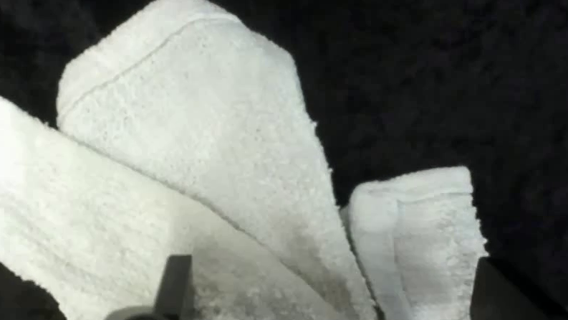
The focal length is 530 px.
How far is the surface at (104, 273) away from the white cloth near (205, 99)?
6.6 cm
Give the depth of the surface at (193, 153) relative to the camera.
16.9 cm
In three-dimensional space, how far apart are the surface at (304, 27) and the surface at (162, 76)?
6.7 cm
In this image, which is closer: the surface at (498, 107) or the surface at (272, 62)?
the surface at (272, 62)
